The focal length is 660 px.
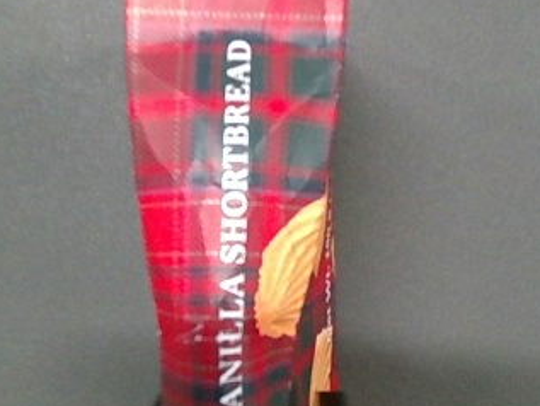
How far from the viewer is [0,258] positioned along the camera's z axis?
0.216 metres

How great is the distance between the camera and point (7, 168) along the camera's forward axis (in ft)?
0.706

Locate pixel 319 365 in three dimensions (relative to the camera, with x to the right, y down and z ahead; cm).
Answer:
(1.1, 3.6, 14.6)

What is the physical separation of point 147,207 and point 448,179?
0.399ft

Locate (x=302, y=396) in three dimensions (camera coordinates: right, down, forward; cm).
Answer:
(0.7, 4.0, 13.7)

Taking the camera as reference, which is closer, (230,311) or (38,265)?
(230,311)

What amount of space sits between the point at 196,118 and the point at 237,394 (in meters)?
0.052

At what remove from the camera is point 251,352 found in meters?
0.126

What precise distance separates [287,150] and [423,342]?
11.9cm

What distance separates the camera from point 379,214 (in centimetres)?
21.6

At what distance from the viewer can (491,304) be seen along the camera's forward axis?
0.712 feet

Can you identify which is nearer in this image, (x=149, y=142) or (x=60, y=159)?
(x=149, y=142)

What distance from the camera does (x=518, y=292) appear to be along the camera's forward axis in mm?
217

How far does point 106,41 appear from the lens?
0.215 m

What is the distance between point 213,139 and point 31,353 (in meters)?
0.131

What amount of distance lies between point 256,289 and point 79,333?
11.2cm

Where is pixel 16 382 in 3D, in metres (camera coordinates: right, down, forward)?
(-0.082, 0.058, 0.216)

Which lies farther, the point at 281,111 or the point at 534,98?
the point at 534,98

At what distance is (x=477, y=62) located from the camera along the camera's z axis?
0.708 feet

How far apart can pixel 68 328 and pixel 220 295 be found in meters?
0.110

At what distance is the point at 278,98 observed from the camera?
12.1 cm
